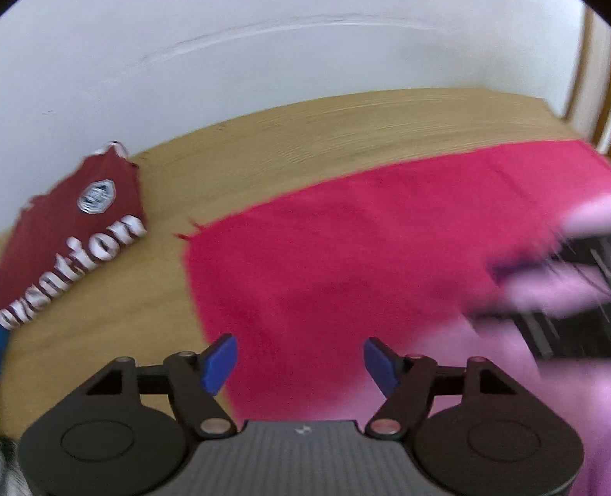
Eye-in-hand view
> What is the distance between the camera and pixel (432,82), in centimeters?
About 51.9 cm.
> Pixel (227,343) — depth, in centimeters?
Pixel (227,343) sits about 12.5 cm away.
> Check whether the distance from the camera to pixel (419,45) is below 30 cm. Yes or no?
No
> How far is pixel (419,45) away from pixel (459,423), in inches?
My estimate is 25.2 in.
